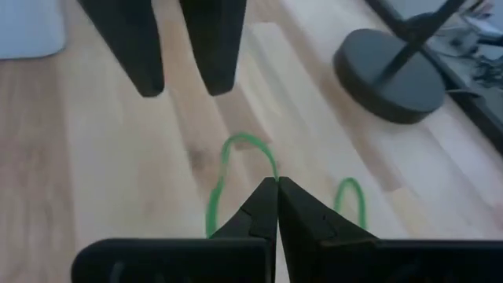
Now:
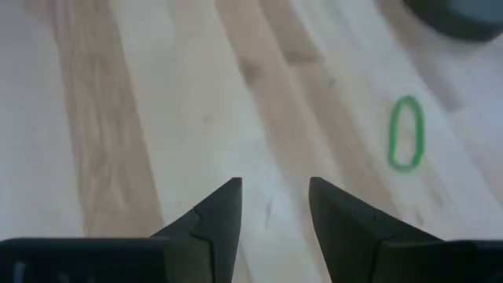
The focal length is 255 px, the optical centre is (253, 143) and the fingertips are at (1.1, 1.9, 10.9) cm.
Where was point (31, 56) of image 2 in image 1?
out of view
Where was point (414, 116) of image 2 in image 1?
[356, 197]
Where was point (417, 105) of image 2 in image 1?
[358, 187]
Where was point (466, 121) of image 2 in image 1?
[404, 201]
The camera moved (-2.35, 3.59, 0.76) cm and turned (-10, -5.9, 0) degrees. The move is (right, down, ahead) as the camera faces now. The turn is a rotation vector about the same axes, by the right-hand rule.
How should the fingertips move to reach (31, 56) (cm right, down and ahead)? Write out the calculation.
Same point in image 1: out of view, so can't triangulate
Depth by eye ≈ 19.2 cm
Right of the camera ≈ -16.9 cm
Down from the camera ≈ -6.6 cm
Offset = (right, down, depth) - fingertips = (-16.9, -6.6, 19.2) - (1.1, 1.9, 10.9) = (-18.0, -8.5, 8.3) cm
Would the fingertips close on that exact spot? no
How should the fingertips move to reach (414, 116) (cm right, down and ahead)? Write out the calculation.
Same point in image 1: (356, 197)
Lens distortion: small
Corrected for the turn = (356, 197) rotated by (10, 5.9, 0) degrees = (385, 153)
Parallax in y = 153 - 116 = 37 px
Pixels from centre = 153 - 143 = 10 px
Depth = (focal length * move down - pixels from centre * move ahead) / parallax = (255 * 3.59 - 10 * 0.76) / 37 = (915.45 - 7.6) / 37 = 907.85 / 37 = 24.5 cm
Right of the camera ≈ 15.7 cm
Down from the camera ≈ -2.6 cm
Offset = (right, down, depth) - fingertips = (15.7, -2.6, 24.5) - (1.1, 1.9, 10.9) = (14.6, -4.5, 13.6) cm
Would the fingertips close on that exact spot? no
